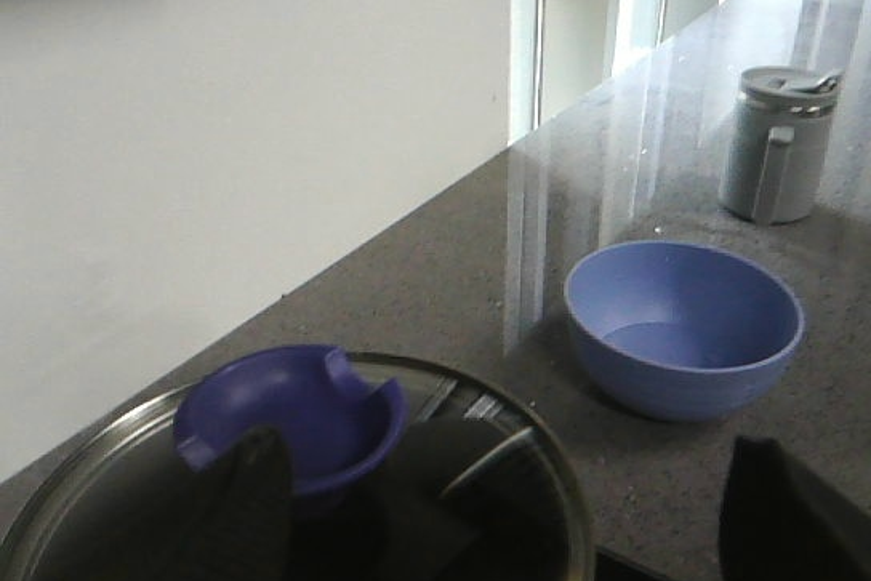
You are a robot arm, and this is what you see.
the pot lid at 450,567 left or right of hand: Left
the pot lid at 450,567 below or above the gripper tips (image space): Below
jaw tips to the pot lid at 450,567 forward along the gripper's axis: 0.087 m
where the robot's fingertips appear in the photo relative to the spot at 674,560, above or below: Above
